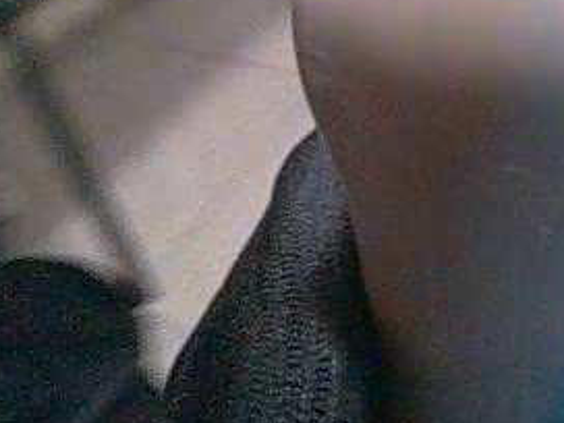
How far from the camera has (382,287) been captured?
0.202ft

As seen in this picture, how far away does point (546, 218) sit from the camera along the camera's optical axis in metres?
0.055

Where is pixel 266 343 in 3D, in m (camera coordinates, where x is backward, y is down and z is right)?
(-0.062, 0.009, -0.001)

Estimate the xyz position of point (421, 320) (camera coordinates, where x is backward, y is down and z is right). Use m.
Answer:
(-0.061, 0.008, 0.010)

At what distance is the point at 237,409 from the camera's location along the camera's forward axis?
0.060 meters

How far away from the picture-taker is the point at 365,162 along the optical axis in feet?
0.186

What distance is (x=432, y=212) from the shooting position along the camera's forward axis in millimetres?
56

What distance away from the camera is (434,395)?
6.5 cm

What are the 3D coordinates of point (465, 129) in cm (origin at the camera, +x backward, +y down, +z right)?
(-5.5, -0.5, 1.2)

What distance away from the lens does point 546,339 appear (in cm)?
5.9

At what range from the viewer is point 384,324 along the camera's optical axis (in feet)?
0.209

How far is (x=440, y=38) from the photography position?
5.4 cm
